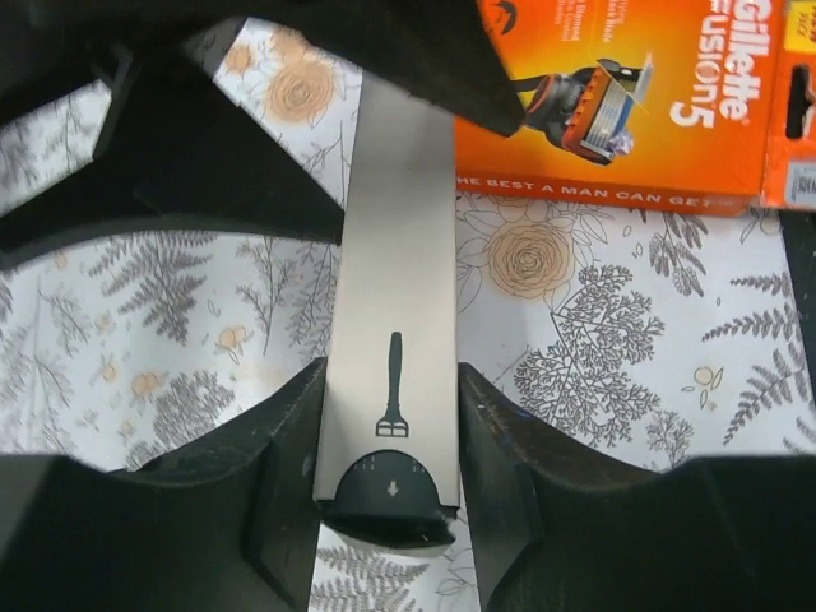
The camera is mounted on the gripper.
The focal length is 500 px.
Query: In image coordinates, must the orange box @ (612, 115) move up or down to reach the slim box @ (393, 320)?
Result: down
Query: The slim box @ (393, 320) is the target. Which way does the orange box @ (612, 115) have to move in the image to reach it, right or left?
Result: left
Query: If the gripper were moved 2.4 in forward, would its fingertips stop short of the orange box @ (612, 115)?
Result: Yes.
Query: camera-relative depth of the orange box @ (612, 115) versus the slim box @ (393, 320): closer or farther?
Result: farther
